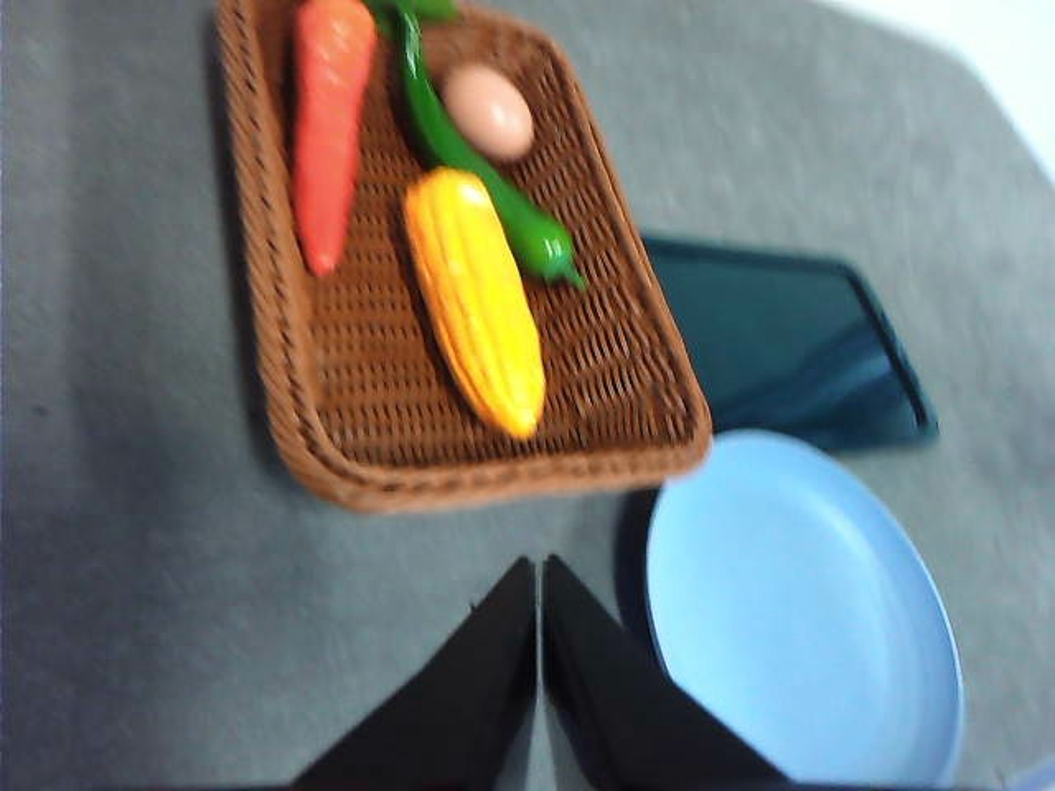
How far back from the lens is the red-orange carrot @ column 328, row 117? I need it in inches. 13.8 in.
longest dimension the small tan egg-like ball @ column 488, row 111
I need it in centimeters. 6.3 cm.
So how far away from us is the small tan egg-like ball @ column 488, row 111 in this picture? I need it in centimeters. 41.6 cm.
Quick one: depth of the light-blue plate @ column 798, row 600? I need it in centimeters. 40.5 cm.
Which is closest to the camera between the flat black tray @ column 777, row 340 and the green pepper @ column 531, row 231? The green pepper.
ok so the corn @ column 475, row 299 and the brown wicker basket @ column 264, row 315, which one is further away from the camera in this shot The corn.
